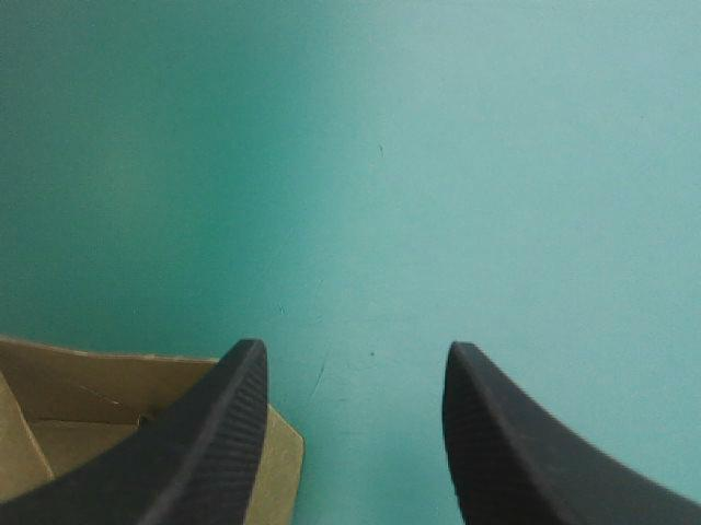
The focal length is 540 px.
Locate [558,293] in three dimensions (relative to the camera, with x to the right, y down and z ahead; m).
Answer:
(0.152, 0.041, 0.398)

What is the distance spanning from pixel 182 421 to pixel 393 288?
0.328 meters

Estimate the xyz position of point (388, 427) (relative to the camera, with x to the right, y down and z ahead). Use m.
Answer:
(0.026, 0.129, 0.369)

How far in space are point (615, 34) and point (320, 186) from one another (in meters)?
0.291

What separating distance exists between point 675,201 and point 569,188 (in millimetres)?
78

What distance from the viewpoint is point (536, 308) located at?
0.394 meters

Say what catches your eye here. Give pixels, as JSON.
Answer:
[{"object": "box", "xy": [111, 406]}]

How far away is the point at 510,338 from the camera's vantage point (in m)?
0.388

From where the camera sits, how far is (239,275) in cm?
42.0

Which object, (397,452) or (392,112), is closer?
(397,452)

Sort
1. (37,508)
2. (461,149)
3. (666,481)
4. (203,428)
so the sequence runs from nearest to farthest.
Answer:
(37,508) < (203,428) < (666,481) < (461,149)

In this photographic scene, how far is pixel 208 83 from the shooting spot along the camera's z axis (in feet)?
1.608

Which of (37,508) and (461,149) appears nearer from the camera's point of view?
(37,508)

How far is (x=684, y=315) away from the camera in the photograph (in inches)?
15.23

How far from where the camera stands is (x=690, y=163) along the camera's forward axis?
1.401 ft

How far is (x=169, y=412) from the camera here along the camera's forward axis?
86mm

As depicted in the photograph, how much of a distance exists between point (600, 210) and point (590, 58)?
14.3cm

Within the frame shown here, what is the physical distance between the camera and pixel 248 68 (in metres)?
0.492
